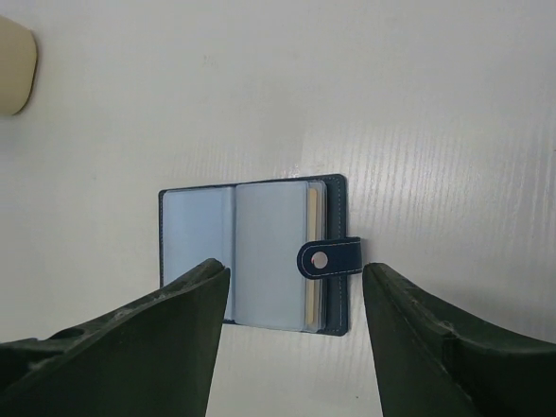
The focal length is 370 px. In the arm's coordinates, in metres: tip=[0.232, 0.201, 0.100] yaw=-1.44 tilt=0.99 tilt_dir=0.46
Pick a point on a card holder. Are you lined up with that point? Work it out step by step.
Card holder: at (249, 226)
Where the gripper would land, going straight down: (351, 262)
Offset right in the picture: about -0.075 m
Offset up in the picture: about 0.022 m
Picture right, in the arm's axes = (cos(yaw), sin(yaw)) = (cos(-1.44), sin(-1.44)) = (0.130, -0.991)
Picture up, in the arm's axes = (-sin(yaw), cos(yaw)) = (0.991, 0.130)
Move = offset right * picture right + offset up * picture up = -0.075 * (0.130, -0.991) + 0.022 * (0.991, 0.130) = (0.012, 0.077) m
Goal = tip + move = (0.232, 0.201) + (0.012, 0.077) = (0.244, 0.278) m
Length of the move = sqrt(0.012^2 + 0.077^2) = 0.078 m
Lined up (within 0.02 m)? 0.078 >= 0.02, so no
